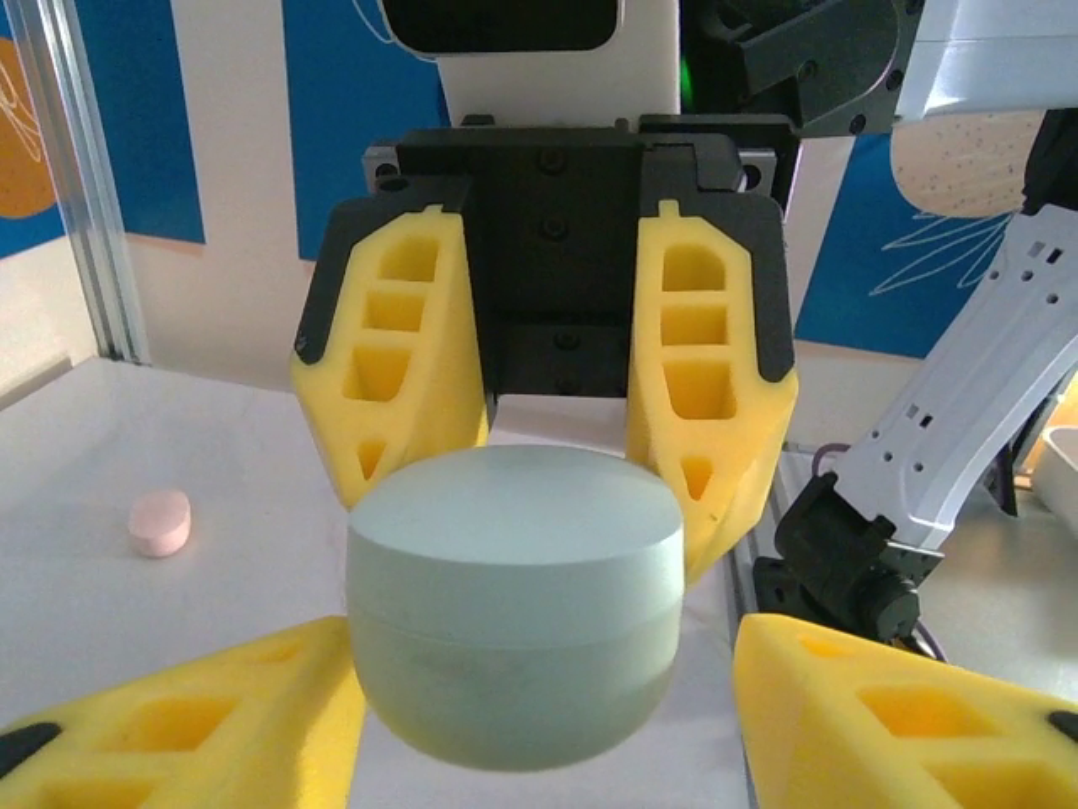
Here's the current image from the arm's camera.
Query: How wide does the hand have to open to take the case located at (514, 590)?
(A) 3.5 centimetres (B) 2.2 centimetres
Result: (A) 3.5 centimetres
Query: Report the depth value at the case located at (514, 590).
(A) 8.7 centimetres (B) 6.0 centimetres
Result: (B) 6.0 centimetres
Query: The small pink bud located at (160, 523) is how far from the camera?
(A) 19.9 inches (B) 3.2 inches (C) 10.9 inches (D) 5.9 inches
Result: (A) 19.9 inches
